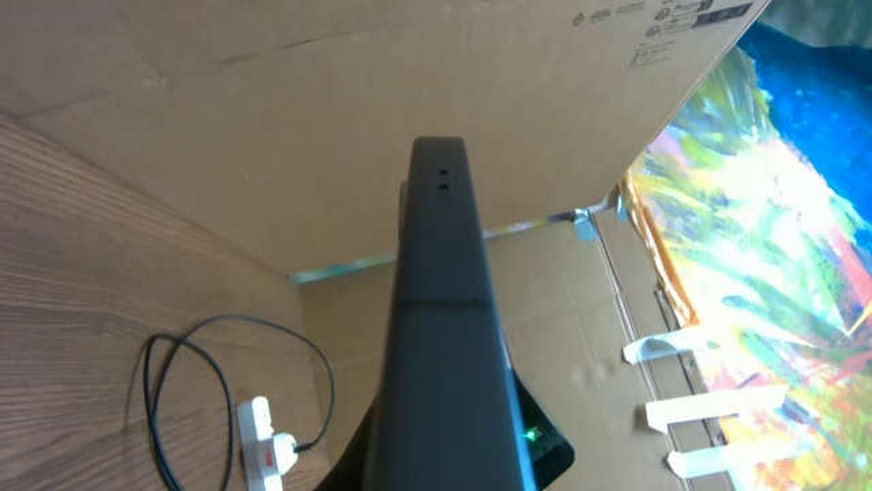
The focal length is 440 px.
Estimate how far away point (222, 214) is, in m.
0.629
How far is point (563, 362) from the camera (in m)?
1.003
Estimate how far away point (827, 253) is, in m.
1.064
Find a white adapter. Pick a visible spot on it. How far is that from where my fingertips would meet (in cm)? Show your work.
Where the fingertips would meet: at (433, 403), depth ≈ 9.5 cm
White adapter: at (267, 449), depth ≈ 59.3 cm
Forward = object depth − fingertip depth = 59.3 − 9.5 = 49.8 cm
Right of the fingertips ≈ -22.8 cm
Down from the fingertips ≈ 24.0 cm
Distance = √(forward² + right² + down²) = √(49.8² + (-22.8)² + 24.0²) = 59.8 cm
